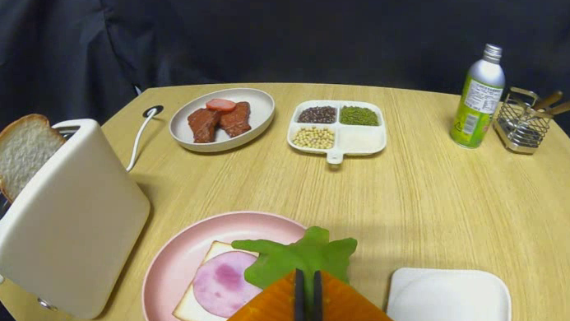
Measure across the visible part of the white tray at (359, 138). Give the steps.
Actual size ≈ 15.6 cm
Opposite edges: (288, 130), (386, 133)
Apparent size = √((386 - 288)² + (133 - 130)²) = 98 px
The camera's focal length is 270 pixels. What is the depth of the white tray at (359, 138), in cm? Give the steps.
Distance from the camera = focal length · actual size / apparent size = 270 · 15.6 / 98 = 43.0 cm
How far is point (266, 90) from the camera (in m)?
0.599
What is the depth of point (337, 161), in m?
0.348
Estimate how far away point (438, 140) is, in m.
0.421
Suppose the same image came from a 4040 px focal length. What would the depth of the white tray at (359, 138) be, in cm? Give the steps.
Distance from the camera = focal length · actual size / apparent size = 4040 · 15.6 / 98 = 643.1 cm
